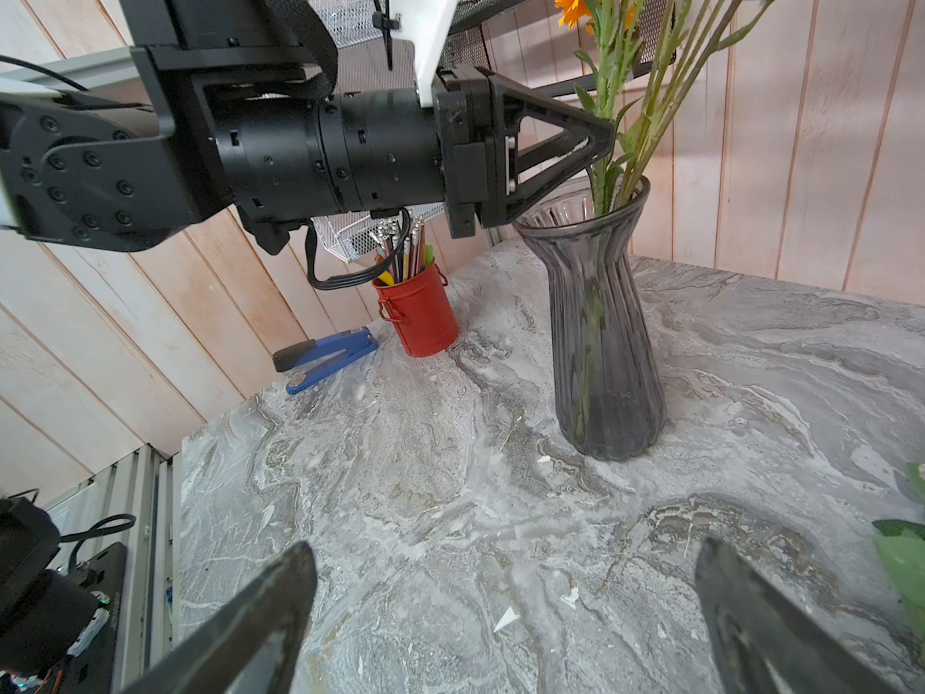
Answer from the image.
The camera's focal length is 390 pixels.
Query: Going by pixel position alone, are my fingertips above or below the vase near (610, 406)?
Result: In the photo, the fingertips are below the vase near (610, 406).
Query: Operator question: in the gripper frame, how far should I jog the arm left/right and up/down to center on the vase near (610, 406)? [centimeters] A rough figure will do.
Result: It's 8 centimeters right and 9 centimeters down in the gripper's frame.
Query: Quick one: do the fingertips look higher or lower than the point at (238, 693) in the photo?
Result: The fingertips are higher in the photo.
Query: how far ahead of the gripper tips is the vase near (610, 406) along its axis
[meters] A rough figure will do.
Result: It's 0.19 meters.
